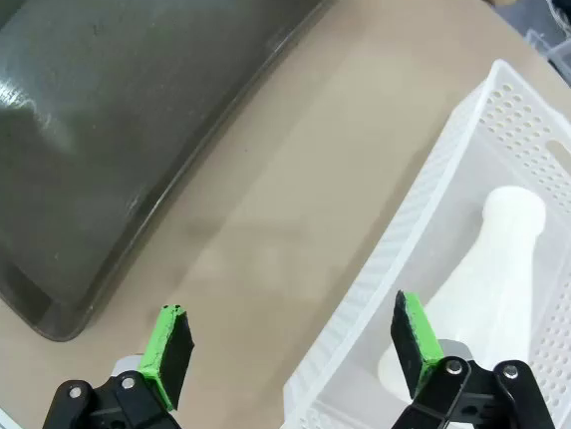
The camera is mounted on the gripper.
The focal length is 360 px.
Please tell me the depth of point 19,223 as seen from the camera. In cm, please.
=> 22.3 centimeters.
How far are point 274,329 and point 4,298 from each other? In cm, please.
=> 19.8 centimeters.
For this image, determine the depth of point 274,329. In cm, please.
=> 24.6 centimeters.
What distance separates point 254,411 from the camera? In cm, please.
=> 23.7 centimeters.
Between point 254,411 and point 505,168, how far is it? In cm, please.
=> 29.4 centimeters.
